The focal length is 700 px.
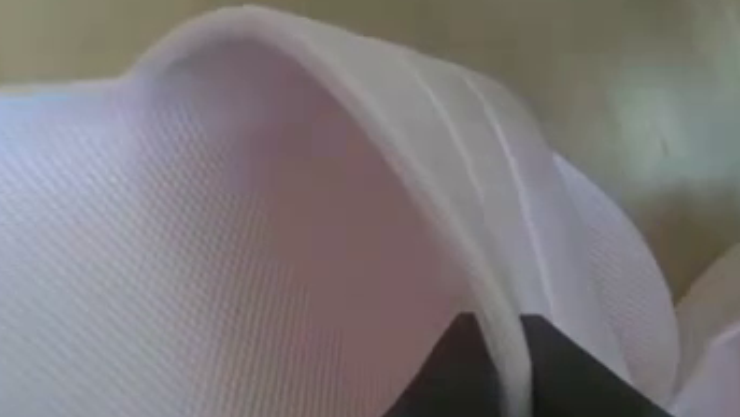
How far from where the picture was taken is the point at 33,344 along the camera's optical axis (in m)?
0.13

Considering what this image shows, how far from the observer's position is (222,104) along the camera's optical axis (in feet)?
0.50

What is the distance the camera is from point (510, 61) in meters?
0.23

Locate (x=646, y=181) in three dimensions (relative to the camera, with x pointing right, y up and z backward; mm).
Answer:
(105, 10, -257)

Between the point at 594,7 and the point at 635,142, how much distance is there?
0.06 meters

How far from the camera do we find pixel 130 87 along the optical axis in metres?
0.15

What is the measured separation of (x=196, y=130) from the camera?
154mm

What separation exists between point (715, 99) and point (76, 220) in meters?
0.28

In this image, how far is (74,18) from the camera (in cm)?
15.3

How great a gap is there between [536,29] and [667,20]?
3.76 inches

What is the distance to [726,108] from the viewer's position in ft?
1.02

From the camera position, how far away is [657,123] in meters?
0.27

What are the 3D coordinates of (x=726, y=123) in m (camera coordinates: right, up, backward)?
(0.164, 0.039, -0.307)

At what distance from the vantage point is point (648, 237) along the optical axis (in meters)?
0.25

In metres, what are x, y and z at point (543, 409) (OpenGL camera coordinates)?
(0.020, -0.023, -0.077)
